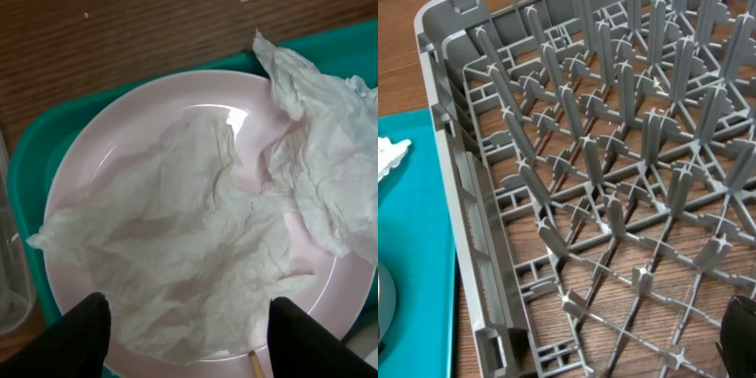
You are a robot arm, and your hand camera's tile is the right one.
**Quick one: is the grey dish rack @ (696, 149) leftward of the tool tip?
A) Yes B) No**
B

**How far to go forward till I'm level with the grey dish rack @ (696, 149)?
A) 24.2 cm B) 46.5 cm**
A

